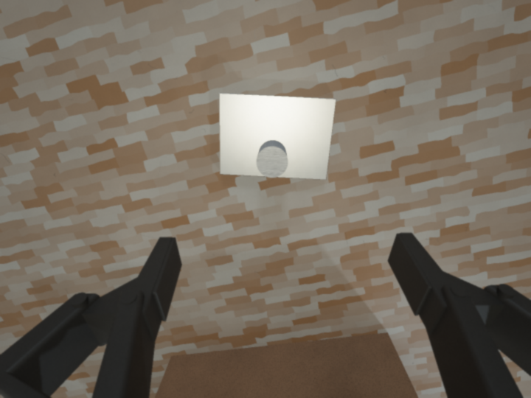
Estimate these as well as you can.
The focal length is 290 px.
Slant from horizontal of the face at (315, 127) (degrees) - 0°
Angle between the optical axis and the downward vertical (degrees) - 20°
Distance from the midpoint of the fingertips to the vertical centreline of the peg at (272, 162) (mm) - 14 mm
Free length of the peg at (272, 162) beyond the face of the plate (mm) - 32 mm
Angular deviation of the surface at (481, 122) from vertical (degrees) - 90°
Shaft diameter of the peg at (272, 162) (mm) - 24 mm
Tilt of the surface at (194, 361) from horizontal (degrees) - 90°
